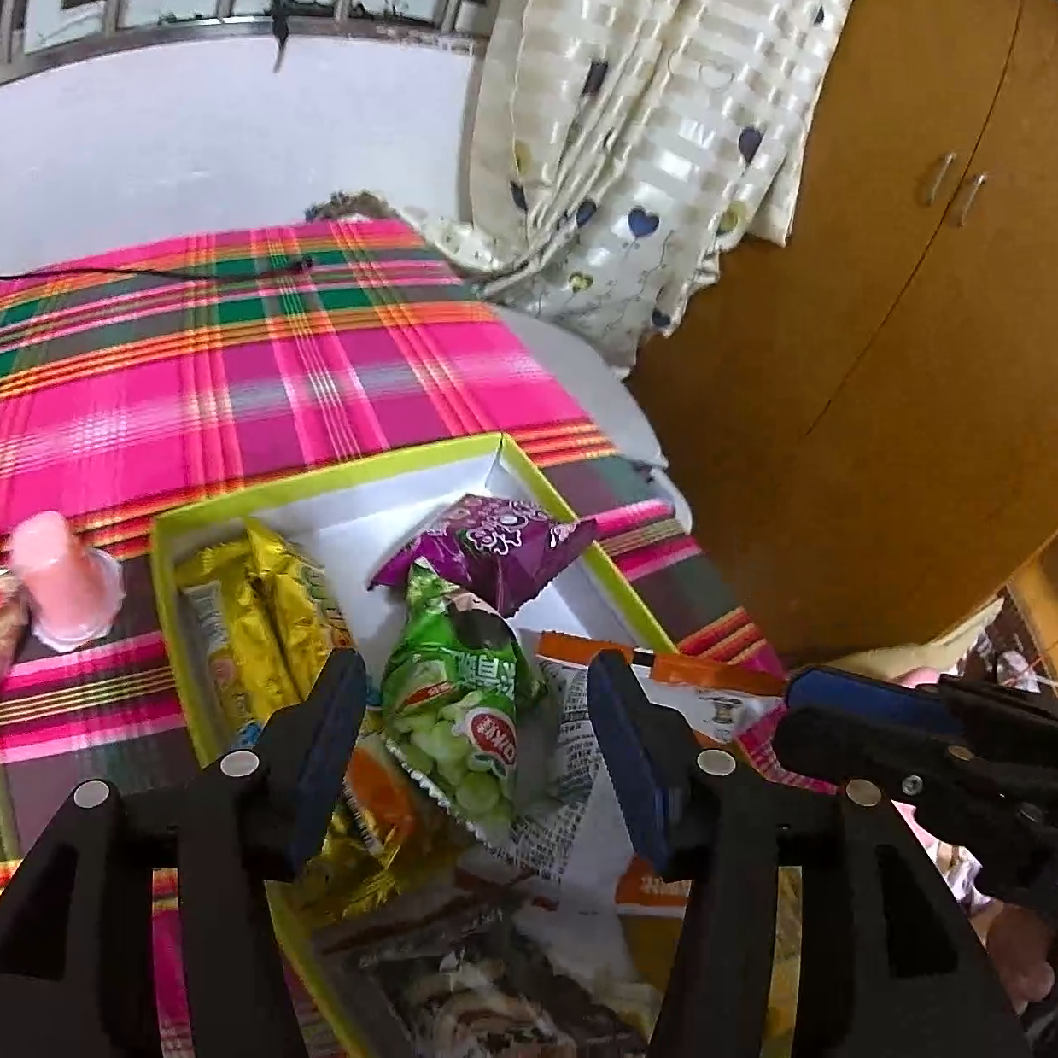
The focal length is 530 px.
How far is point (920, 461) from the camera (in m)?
0.549
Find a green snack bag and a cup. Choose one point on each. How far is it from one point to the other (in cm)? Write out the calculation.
Green snack bag: at (458, 680), depth ≈ 14.4 cm
Cup: at (74, 585), depth ≈ 14.7 cm
Difference in the image plane ≈ 14.0 cm
Depth difference = 14.7 - 14.4 = 0.3 cm
Total distance = √(difference in the image plane² + depth difference²) = √(14.0² + 0.3²) = 14.0 cm
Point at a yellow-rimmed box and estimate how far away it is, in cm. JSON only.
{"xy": [349, 515], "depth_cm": 21.3}
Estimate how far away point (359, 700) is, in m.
0.108
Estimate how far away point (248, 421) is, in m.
0.247
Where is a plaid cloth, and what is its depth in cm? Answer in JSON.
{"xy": [108, 400], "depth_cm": 23.4}
